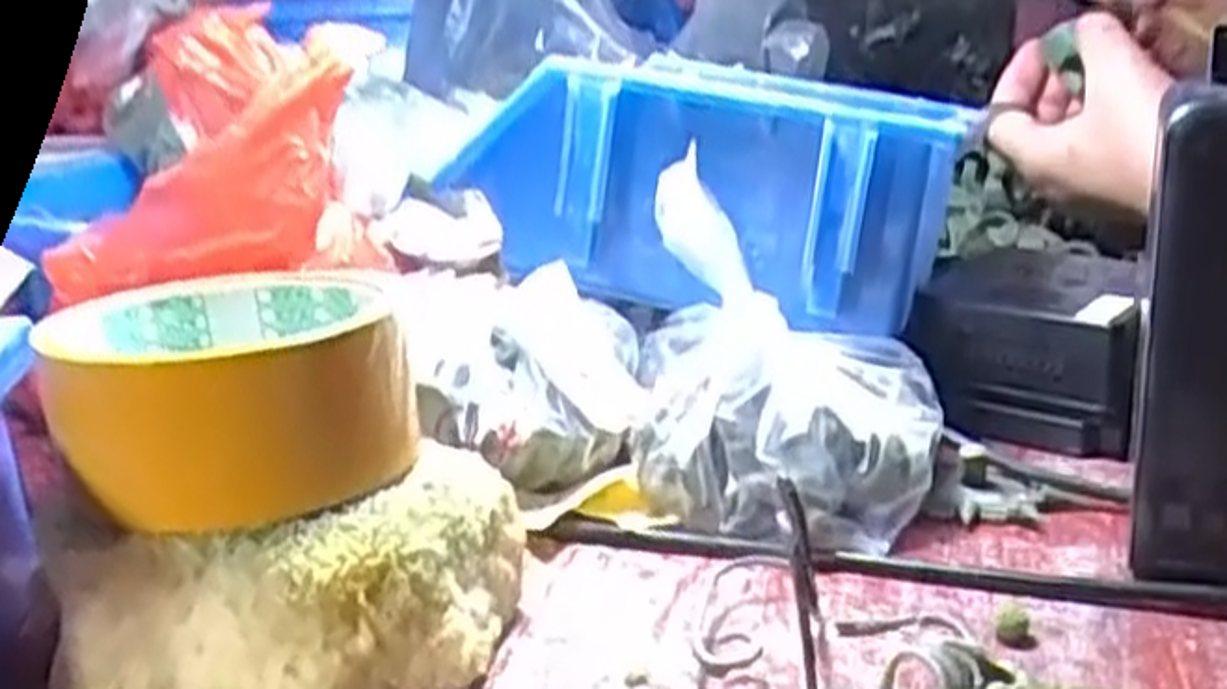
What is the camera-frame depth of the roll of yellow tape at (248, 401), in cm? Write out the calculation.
Opposite edges: (38, 401), (416, 401)
Physical size across the line of sight ≈ 10.3 cm
Size in the image = 416 − 38 = 378 px
Focal length ≈ 1330 px
Depth = focal length × physical size / size in the image = 1330 × 10.3 / 378 = 36.2 cm
